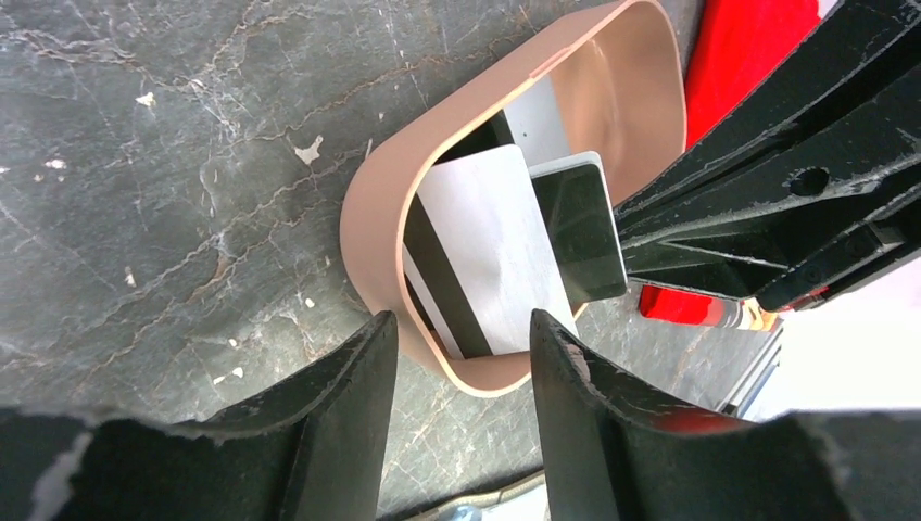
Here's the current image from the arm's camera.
Relative to the gripper, the pink oval tray at [374, 205] is on the left.
